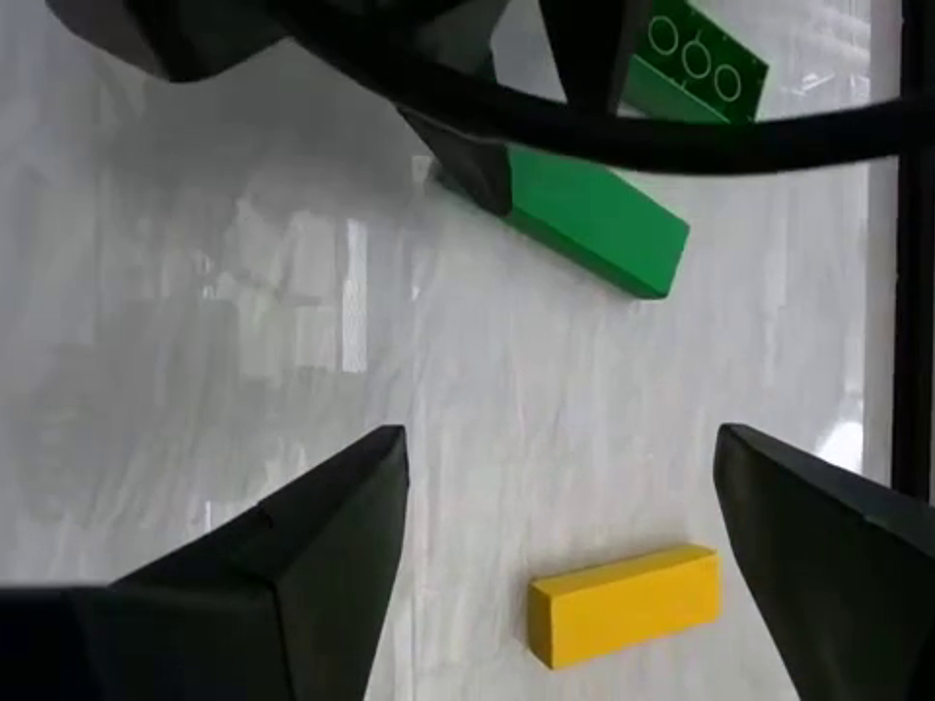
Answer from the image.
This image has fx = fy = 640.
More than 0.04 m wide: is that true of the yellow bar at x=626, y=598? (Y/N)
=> N
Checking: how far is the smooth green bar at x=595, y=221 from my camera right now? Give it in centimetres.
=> 21.4 cm
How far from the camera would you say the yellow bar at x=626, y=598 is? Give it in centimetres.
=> 22.1 cm
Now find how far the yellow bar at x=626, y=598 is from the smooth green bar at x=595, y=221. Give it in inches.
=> 5.2 in
